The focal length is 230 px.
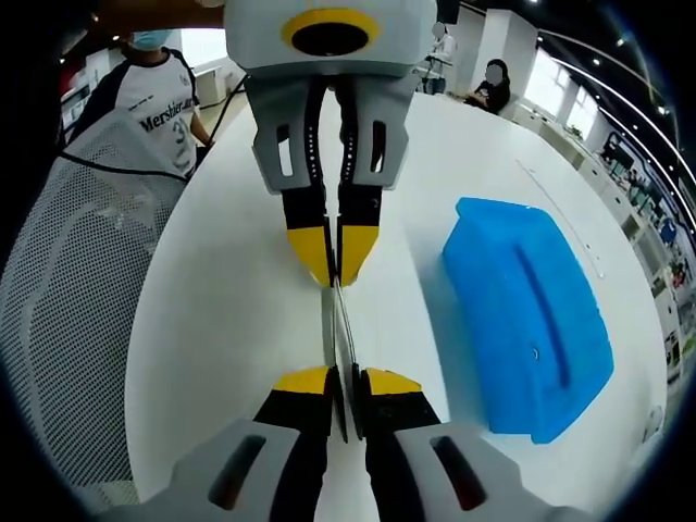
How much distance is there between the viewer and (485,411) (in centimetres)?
11.1

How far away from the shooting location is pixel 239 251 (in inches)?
6.63

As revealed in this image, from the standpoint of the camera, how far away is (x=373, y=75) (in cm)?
7.9

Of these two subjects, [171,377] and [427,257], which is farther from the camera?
[427,257]

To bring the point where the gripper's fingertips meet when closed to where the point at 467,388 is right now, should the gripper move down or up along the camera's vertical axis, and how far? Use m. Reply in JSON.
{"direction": "down", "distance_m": 0.019}

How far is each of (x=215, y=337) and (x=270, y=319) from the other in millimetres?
40

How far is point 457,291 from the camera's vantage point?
161mm

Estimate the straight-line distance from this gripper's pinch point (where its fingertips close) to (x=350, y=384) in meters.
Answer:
0.009

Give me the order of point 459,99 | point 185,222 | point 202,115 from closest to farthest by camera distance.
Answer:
point 185,222, point 459,99, point 202,115

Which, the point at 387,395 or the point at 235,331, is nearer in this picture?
the point at 387,395

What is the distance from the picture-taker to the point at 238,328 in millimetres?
134

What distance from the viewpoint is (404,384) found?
8.6 cm

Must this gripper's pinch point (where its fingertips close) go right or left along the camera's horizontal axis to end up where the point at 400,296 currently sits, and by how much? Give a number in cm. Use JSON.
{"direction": "right", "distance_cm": 3.1}

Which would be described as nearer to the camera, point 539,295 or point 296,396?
point 296,396

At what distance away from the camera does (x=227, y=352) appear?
123 millimetres

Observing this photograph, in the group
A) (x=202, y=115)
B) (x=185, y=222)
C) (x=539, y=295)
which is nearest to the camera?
(x=539, y=295)

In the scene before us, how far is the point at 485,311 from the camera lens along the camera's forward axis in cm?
12.5

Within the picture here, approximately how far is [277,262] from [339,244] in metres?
0.06

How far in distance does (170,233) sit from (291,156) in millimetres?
167

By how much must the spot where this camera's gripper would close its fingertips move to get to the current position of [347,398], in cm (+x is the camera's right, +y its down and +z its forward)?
(-0.6, 1.5, -0.8)

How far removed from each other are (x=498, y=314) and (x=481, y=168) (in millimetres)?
283

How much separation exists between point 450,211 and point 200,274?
239 millimetres

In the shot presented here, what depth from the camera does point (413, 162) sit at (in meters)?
0.27

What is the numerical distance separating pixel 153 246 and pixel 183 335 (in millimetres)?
126

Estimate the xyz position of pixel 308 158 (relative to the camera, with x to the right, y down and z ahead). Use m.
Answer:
(-0.021, -0.053, 0.104)

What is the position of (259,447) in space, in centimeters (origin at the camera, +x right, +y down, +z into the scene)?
(-2.6, 5.3, 4.8)

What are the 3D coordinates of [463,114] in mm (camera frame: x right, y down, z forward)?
(326, -434, 497)
